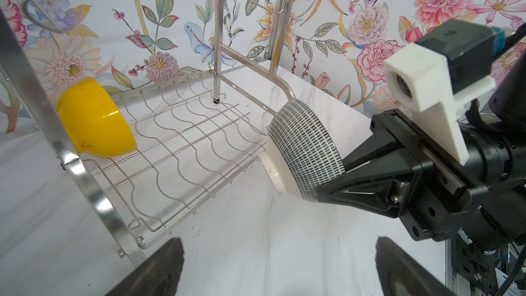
### If the yellow bowl seen at 88,112 were picked up and set down at the dish rack seen at 200,139, which way would it have moved across the image: left or right?
(1) left (2) right
2

### Tell me whether the yellow bowl seen at 88,112 has to head closer to the camera or farther from the camera to reach the dish rack seen at 200,139.
(1) closer (2) farther
2

